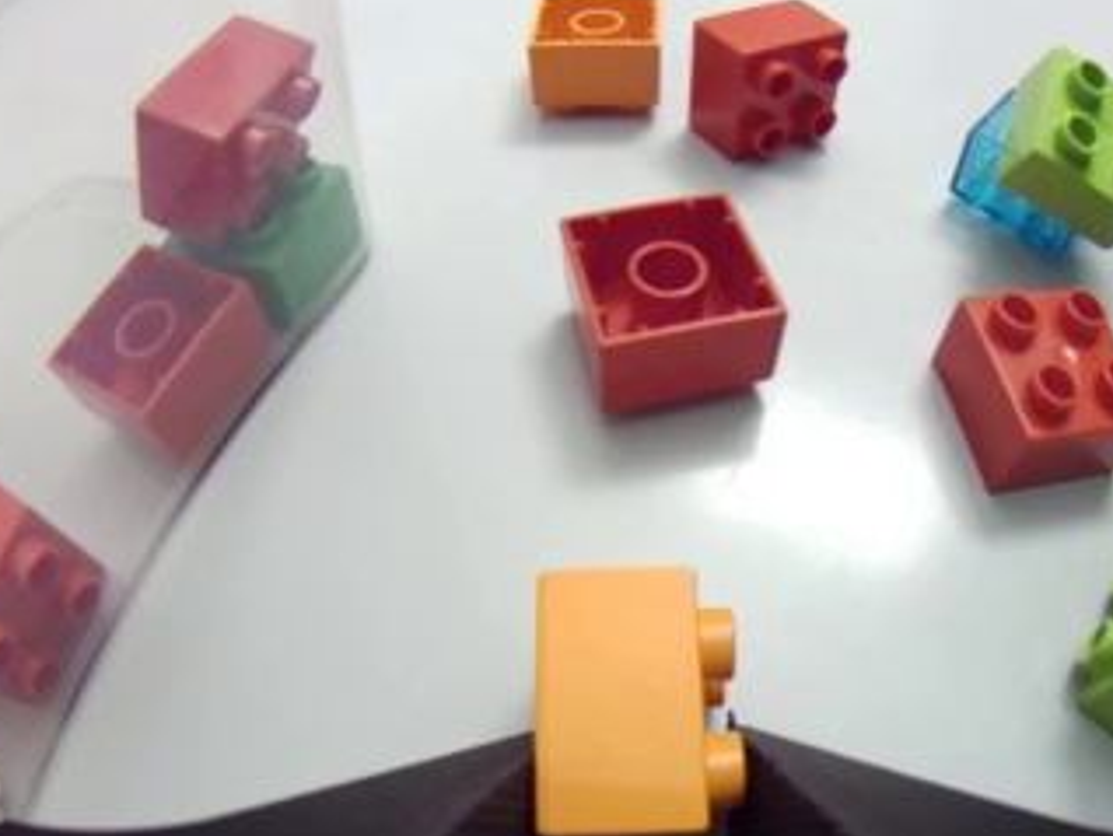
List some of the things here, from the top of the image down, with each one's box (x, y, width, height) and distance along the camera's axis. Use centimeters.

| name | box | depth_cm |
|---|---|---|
| red toy brick | [690, 0, 157, 161] | 14.8 |
| red toy brick | [136, 17, 186, 228] | 9.7 |
| translucent blue toy brick | [952, 91, 122, 168] | 15.6 |
| lime green toy brick | [164, 161, 196, 168] | 13.3 |
| red toy brick | [560, 192, 228, 221] | 12.7 |
| red toy brick | [49, 245, 224, 217] | 11.1 |

